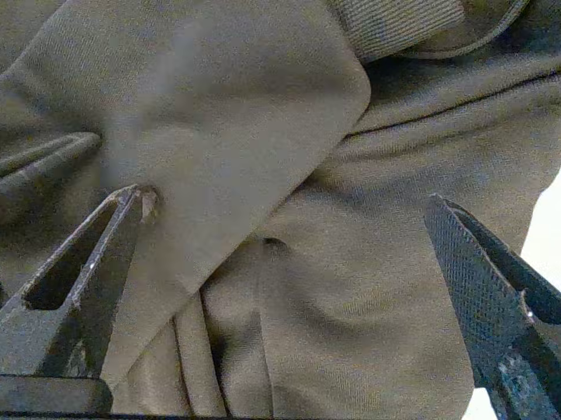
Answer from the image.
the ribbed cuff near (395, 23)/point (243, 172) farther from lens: Point (243, 172).
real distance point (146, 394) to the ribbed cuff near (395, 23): 7in.
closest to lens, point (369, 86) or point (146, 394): Point (369, 86).
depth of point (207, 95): 6in.
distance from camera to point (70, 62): 6in.
